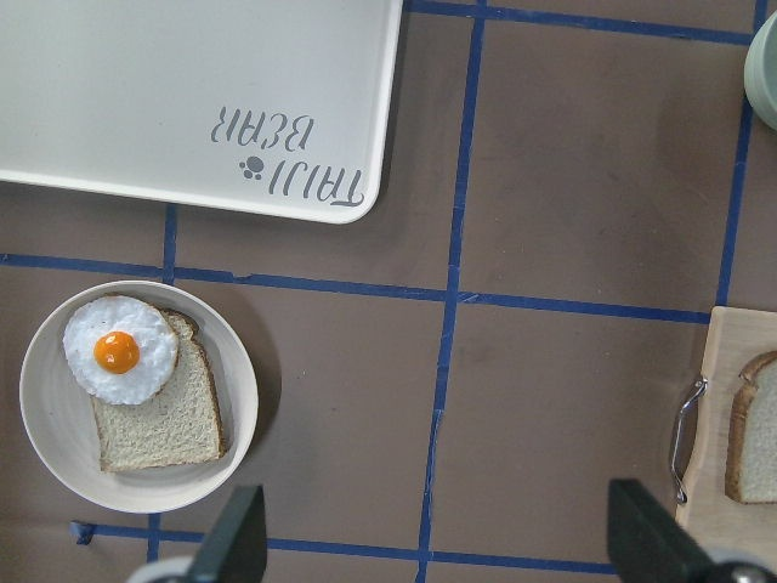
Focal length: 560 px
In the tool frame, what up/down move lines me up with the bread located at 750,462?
124 mm down.

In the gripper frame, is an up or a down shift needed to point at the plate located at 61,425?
Down.

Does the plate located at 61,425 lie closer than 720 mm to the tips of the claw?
Yes.

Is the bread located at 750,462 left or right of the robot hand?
Right.

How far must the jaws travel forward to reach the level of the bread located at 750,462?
Around 312 mm.

